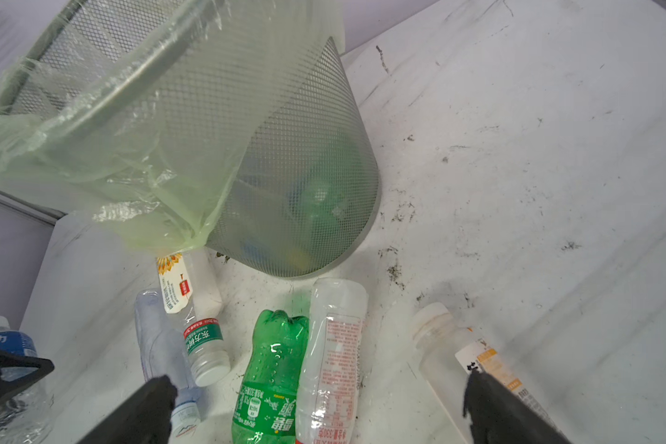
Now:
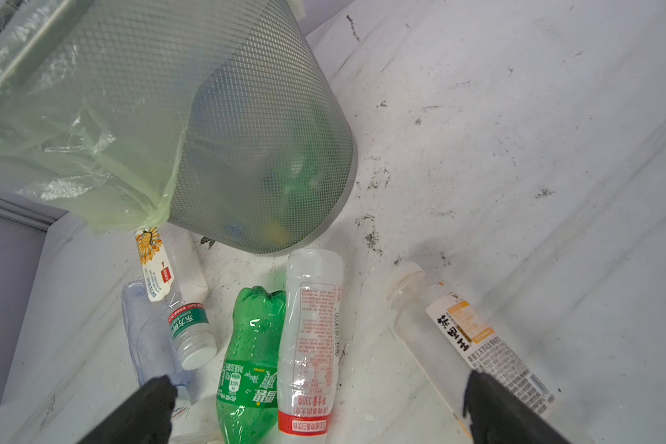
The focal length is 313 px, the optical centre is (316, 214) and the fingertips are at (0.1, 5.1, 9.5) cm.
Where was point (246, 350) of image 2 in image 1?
[267, 375]
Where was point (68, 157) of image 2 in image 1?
[128, 187]
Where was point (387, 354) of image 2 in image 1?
[407, 391]
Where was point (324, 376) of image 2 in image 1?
[346, 410]
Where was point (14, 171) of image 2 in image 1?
[72, 195]
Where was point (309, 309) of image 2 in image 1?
[333, 340]
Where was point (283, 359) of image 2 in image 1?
[304, 388]
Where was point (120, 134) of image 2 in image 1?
[181, 171]
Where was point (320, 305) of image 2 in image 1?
[345, 337]
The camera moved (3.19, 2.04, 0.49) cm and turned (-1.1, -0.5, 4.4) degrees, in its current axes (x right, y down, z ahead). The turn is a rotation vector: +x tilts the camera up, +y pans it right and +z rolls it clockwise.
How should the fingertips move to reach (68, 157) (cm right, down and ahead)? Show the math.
Same point in image 1: (128, 187)
Lens distortion: small
With the camera's turn undone = (128, 187) rotated by (1.1, 0.5, -4.4) degrees = (130, 195)
Shift in x = 130 - 68 = 62 px
Pixels from centre = 130 - 316 = -186 px
Depth = (focal length * move right - pixels from centre * move ahead) / shift = (313 * 3.19 - (-186) * 0.49) / 62 = (998.47 - (-91.14)) / 62 = 1089.61 / 62 = 17.6 cm
Right of the camera ~ -14.0 cm
Down from the camera ~ -3.0 cm
Offset = (right, down, depth) - fingertips = (-14.0, -3.0, 17.6) - (0.1, 5.1, 9.5) = (-14.1, -8.1, 8.1) cm
Would the fingertips close on that exact spot? no
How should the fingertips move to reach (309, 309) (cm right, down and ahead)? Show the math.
Same point in image 1: (333, 340)
Lens distortion: small
With the camera's turn undone = (333, 340) rotated by (1.1, 0.5, -4.4) degrees = (345, 331)
Shift in x = 345 - 309 = 36 px
Pixels from centre = 345 - 316 = 29 px
Depth = (focal length * move right - pixels from centre * move ahead) / shift = (313 * 3.19 - 29 * 0.49) / 36 = (998.47 - 14.21) / 36 = 984.26 / 36 = 27.3 cm
Right of the camera ~ -0.6 cm
Down from the camera ~ 7.7 cm
Offset = (right, down, depth) - fingertips = (-0.6, 7.7, 27.3) - (0.1, 5.1, 9.5) = (-0.7, 2.6, 17.8) cm
Would the fingertips close on that exact spot? no
